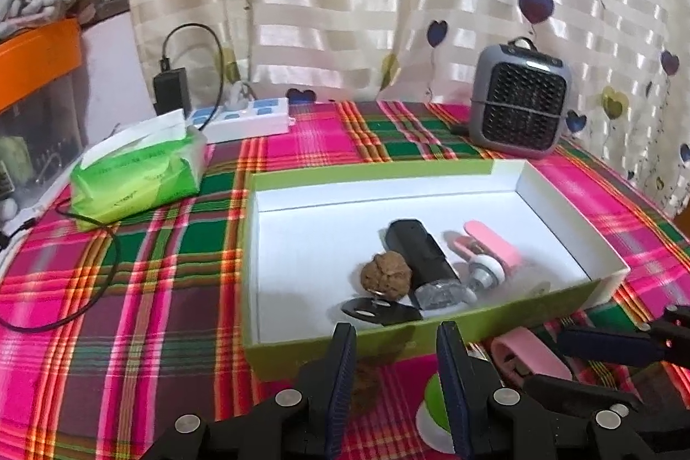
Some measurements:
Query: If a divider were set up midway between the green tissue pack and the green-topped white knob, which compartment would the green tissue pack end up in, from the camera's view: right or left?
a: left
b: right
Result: a
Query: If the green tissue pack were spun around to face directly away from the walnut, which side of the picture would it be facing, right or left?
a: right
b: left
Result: b
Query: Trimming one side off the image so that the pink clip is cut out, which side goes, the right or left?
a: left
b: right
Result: b
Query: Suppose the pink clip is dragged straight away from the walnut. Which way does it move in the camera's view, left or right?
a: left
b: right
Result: b
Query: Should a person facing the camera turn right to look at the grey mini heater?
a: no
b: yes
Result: a
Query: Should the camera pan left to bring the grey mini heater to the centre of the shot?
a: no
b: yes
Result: a
